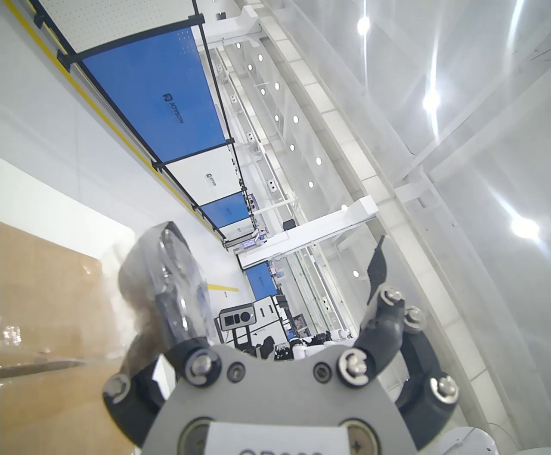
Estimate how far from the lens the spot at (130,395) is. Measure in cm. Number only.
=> 6.2
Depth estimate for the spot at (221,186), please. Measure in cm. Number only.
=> 363.6
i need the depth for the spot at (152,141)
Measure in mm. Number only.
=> 2388
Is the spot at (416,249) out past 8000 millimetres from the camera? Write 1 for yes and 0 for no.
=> 0
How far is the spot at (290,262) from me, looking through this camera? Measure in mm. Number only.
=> 7538
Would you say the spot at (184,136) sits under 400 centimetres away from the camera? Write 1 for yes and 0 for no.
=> 1
